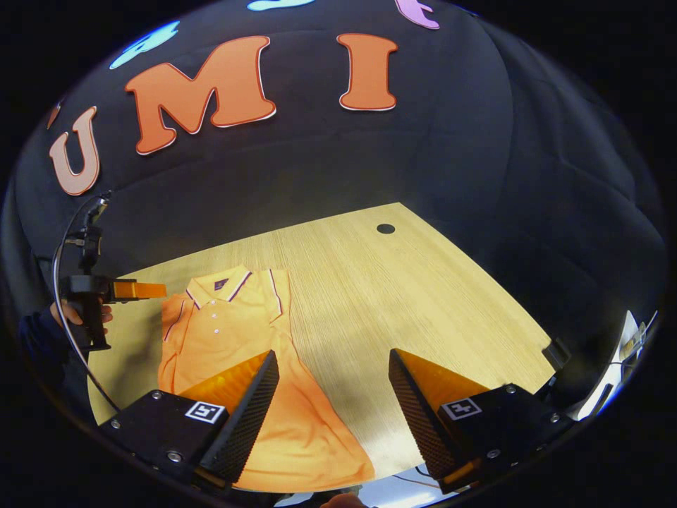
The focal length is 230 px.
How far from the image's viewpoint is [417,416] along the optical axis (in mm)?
74

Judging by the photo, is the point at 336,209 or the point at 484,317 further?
the point at 336,209

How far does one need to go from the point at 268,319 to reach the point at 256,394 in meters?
0.33

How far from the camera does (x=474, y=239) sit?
0.86 metres

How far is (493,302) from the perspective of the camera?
0.38m

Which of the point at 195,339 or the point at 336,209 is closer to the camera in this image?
the point at 195,339

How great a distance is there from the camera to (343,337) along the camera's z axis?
365 millimetres

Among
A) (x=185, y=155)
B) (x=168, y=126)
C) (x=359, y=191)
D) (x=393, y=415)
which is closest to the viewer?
(x=393, y=415)

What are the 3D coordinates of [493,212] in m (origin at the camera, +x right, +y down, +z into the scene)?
(0.651, -0.203, 0.770)

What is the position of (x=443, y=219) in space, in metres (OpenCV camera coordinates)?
(0.408, -0.152, 0.801)

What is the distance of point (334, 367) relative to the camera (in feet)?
1.04

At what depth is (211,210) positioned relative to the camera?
0.54 m

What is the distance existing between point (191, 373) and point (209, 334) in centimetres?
10.3

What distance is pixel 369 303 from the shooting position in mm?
422

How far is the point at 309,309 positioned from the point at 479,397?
0.38m

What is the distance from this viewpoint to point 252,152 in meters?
0.46

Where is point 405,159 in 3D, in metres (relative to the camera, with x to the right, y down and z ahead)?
(0.205, -0.322, 0.608)

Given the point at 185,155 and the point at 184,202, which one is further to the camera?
the point at 184,202

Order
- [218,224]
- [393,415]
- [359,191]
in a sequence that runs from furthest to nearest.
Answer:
[359,191]
[218,224]
[393,415]

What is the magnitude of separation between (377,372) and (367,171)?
56.6 cm

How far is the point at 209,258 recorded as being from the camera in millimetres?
578

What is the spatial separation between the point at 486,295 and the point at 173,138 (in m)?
0.80

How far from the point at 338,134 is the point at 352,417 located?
652mm
